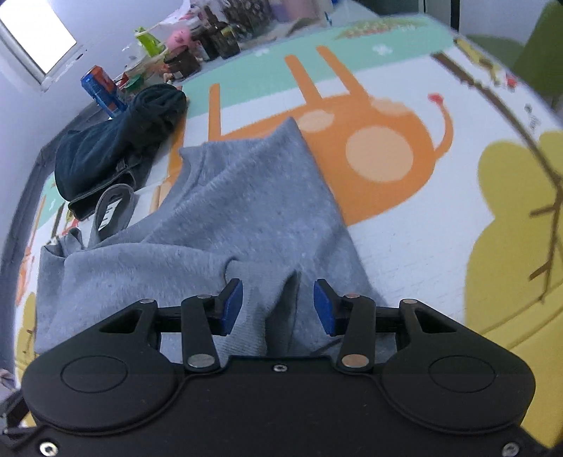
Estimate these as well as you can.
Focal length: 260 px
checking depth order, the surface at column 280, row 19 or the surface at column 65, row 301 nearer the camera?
surface at column 65, row 301
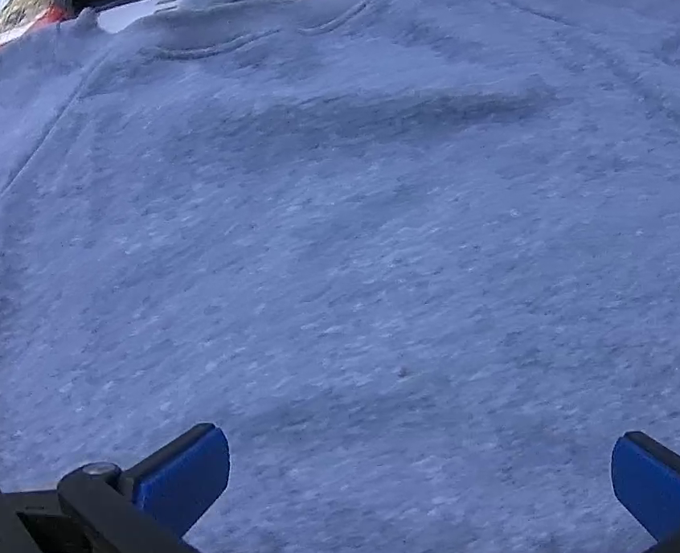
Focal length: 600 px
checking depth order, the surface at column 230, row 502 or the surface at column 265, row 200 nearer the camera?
surface at column 230, row 502
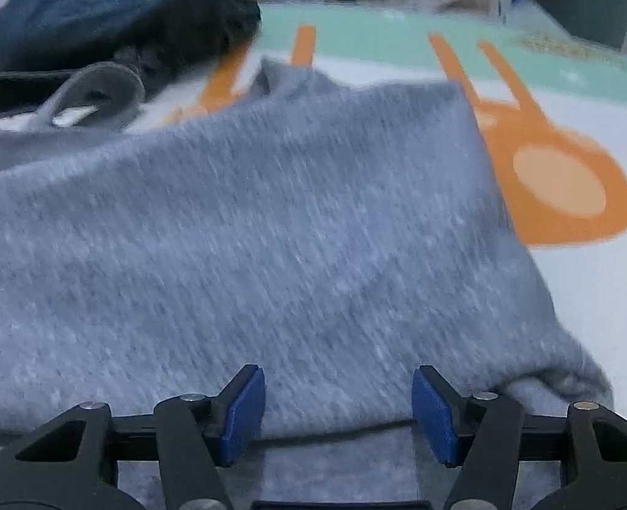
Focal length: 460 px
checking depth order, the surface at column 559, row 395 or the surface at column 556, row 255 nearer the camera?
surface at column 559, row 395
